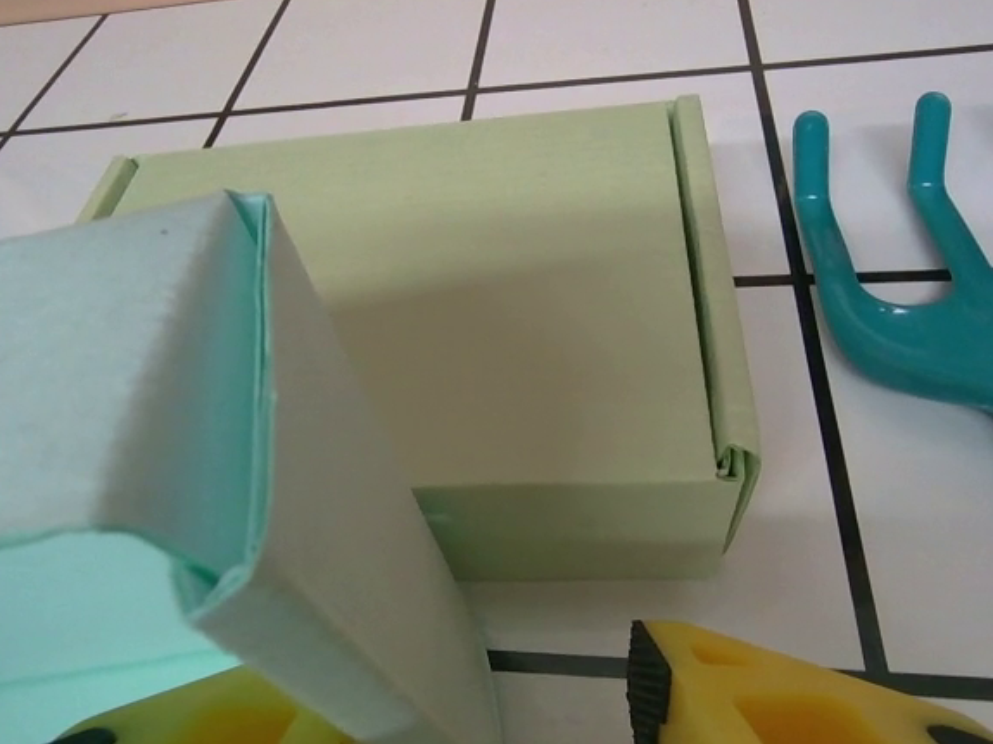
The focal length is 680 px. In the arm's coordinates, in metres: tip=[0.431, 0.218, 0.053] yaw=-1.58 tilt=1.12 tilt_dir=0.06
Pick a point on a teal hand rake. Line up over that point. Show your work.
Teal hand rake: at (969, 342)
Spot straight below the gripper: (551, 728)
Error right in the image ≈ 0.098 m
Error up in the image ≈ 0.073 m
Image right, in the arm's axes = (cos(yaw), sin(yaw)) = (cos(-1.58), sin(-1.58)) = (-0.009, -1.000)
Image up, in the arm's axes = (-sin(yaw), cos(yaw)) = (1.000, -0.009)
Move = error right * image right + error up * image up = 0.098 * (-0.009, -1.000) + 0.073 * (1.000, -0.009) = (0.072, -0.099) m
New position = tip + move = (0.431, 0.218) + (0.072, -0.099) = (0.503, 0.119) m
Distance to move = sqrt(0.072^2 + (-0.099)^2) = 0.122 m
Lined up before the move (within 0.02 m)? 0.122 >= 0.02, so no
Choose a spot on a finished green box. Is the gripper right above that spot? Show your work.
Finished green box: at (468, 334)
Spot straight below the gripper: (551, 728)
Error right in the image ≈ -0.008 m
Error up in the image ≈ 0.061 m
Image right, in the arm's axes = (cos(yaw), sin(yaw)) = (cos(-1.58), sin(-1.58)) = (-0.009, -1.000)
Image up, in the arm's axes = (-sin(yaw), cos(yaw)) = (1.000, -0.009)
Move = error right * image right + error up * image up = -0.008 * (-0.009, -1.000) + 0.061 * (1.000, -0.009) = (0.061, 0.007) m
New position = tip + move = (0.431, 0.218) + (0.061, 0.007) = (0.492, 0.225) m
Distance to move = sqrt(0.061^2 + 0.007^2) = 0.061 m
Lined up (within 0.02 m)? 0.061 >= 0.02, so no
